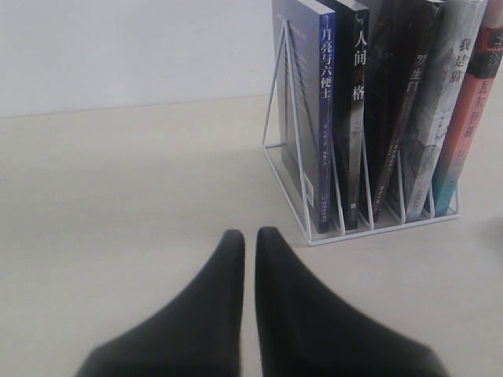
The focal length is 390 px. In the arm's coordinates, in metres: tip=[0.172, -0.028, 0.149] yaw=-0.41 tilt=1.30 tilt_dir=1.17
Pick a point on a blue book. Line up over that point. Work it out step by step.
Blue book: at (311, 20)
Spot straight below the gripper: below the image
Error right in the image ≈ 0.048 m
Error up in the image ≈ 0.246 m
Image right, in the arm's axes = (cos(yaw), sin(yaw)) = (cos(-0.41), sin(-0.41)) = (0.917, -0.399)
Image up, in the arm's axes = (-sin(yaw), cos(yaw)) = (0.399, 0.917)
Move = error right × image right + error up × image up = 0.048 × (0.917, -0.399) + 0.246 × (0.399, 0.917) = (0.142, 0.206) m
New position = tip + move = (0.172, -0.028) + (0.142, 0.206) = (0.314, 0.178) m
Length of the move = √(0.142² + 0.206²) = 0.250 m
Lined up before the move (within 0.02 m)? 0.250 ≥ 0.02, so no
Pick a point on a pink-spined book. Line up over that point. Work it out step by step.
Pink-spined book: at (488, 50)
Spot straight below the gripper: below the image
Error right in the image ≈ 0.191 m
Error up in the image ≈ 0.235 m
Image right, in the arm's axes = (cos(yaw), sin(yaw)) = (cos(-0.41), sin(-0.41)) = (0.917, -0.399)
Image up, in the arm's axes = (-sin(yaw), cos(yaw)) = (0.399, 0.917)
Move = error right × image right + error up × image up = 0.191 × (0.917, -0.399) + 0.235 × (0.399, 0.917) = (0.269, 0.139) m
New position = tip + move = (0.172, -0.028) + (0.269, 0.139) = (0.441, 0.111) m
Length of the move = √(0.269² + 0.139²) = 0.303 m
Lined up before the move (within 0.02 m)? 0.303 ≥ 0.02, so no
